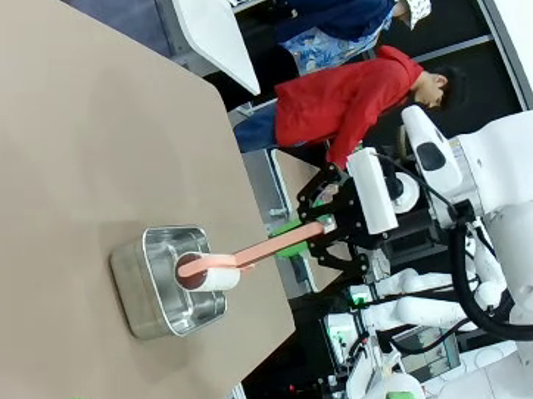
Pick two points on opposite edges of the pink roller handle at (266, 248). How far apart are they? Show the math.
Real span ≈ 17.0 cm
Opposite edges: (178, 277), (324, 231)
Apparent span = √((324 - 178)² + (277 - 231)²) = 153 px
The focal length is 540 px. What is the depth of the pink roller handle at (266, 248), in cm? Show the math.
Distance from the camera = focal length × real span / apparent span = 540 × 17.0 / 153 = 60.0 cm
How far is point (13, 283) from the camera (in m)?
0.44
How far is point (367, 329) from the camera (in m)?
2.15
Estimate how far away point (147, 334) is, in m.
0.59
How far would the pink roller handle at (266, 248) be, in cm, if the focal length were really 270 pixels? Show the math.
Distance from the camera = focal length × real span / apparent span = 270 × 17.0 / 153 = 30.0 cm
